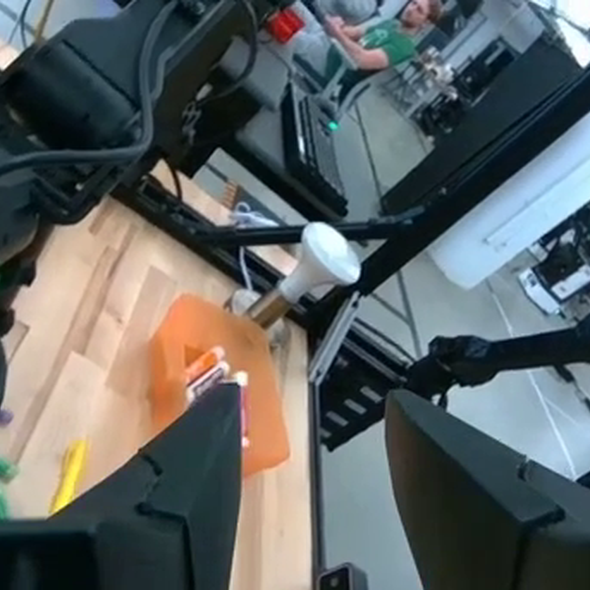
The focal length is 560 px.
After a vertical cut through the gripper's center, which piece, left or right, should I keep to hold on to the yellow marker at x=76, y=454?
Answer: left
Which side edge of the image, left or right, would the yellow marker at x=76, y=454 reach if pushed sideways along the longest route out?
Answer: right
